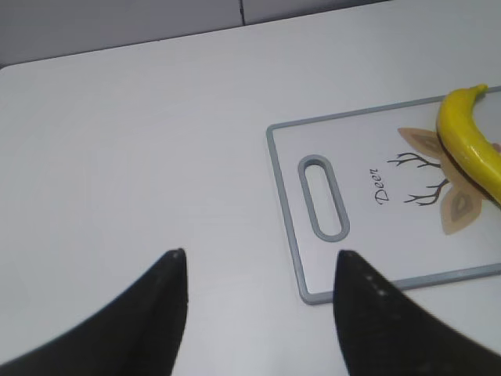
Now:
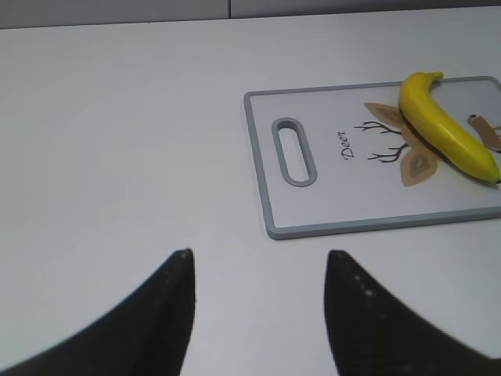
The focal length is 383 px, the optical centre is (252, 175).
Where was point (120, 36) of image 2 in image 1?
[133, 62]
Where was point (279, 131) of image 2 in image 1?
[305, 172]
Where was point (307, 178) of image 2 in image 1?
[339, 230]
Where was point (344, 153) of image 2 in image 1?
[377, 196]
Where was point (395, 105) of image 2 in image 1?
[433, 129]
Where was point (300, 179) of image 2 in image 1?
[332, 233]
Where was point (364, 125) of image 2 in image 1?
[399, 158]
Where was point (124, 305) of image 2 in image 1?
on the gripper
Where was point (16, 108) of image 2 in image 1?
[39, 162]
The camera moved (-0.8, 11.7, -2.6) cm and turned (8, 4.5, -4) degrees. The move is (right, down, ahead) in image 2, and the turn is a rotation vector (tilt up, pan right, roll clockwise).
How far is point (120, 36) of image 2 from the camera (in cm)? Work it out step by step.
In image 1: (133, 62)
Lens distortion: small
Without the rotation = (133, 62) rotated by (-8, -4.5, 4) degrees = (110, 107)
Shift in y = 107 - 36 = 71 px
Pixels from centre = 107 - 175 = -68 px
Depth = (focal length * move down - pixels from centre * move ahead) / shift = (383 * 11.7 - (-68) * (-2.6)) / 71 = (4481.1 - 176.8) / 71 = 4304.3 / 71 = 60.6 cm
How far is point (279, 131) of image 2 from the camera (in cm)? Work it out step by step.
In image 1: (305, 172)
Lens distortion: small
Without the rotation = (305, 172) rotated by (-8, -4.5, 4) degrees = (273, 228)
Shift in y = 228 - 131 = 97 px
Pixels from centre = 228 - 175 = 53 px
Depth = (focal length * move down - pixels from centre * move ahead) / shift = (383 * 11.7 - 53 * (-2.6)) / 97 = (4481.1 - (-137.8)) / 97 = 4618.9 / 97 = 47.6 cm
